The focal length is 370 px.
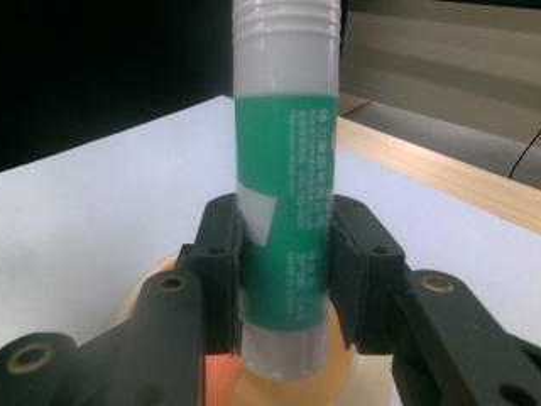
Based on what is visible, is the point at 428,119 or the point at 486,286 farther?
the point at 428,119

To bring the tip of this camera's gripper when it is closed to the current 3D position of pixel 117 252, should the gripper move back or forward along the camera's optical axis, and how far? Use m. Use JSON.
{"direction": "forward", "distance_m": 0.172}

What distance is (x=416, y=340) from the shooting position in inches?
2.55

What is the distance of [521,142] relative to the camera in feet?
4.118

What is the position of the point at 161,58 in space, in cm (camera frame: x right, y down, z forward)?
(-20.3, -26.8, 66.9)

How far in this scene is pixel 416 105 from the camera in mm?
1462

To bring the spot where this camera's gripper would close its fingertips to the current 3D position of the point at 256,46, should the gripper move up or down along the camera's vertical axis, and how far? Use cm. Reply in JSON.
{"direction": "up", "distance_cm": 4.4}

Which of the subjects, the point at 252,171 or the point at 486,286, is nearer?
the point at 252,171

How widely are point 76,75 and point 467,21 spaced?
4.004ft

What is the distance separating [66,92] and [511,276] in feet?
2.089

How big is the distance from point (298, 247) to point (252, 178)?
2.0 cm

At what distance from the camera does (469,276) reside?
0.861 ft

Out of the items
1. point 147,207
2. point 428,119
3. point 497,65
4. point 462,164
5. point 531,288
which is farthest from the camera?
point 428,119

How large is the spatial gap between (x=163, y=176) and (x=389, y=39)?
1344mm

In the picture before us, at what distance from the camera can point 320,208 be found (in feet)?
0.298

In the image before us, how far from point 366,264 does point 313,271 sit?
20 millimetres

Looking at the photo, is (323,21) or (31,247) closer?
(323,21)

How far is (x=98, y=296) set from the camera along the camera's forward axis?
250mm

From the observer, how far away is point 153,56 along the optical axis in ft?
2.159

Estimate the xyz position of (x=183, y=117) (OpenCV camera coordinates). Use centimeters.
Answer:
(-11.8, -11.5, 48.8)

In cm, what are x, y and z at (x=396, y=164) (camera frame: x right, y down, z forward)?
(14.1, -4.3, 42.0)

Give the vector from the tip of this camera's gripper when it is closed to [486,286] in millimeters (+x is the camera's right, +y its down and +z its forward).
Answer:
(143, 48, 142)

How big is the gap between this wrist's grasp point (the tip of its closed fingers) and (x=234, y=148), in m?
0.316

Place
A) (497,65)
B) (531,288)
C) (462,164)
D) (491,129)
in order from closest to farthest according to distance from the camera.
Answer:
(531,288)
(462,164)
(497,65)
(491,129)

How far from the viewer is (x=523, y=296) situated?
248 millimetres

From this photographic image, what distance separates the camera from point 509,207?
356 millimetres
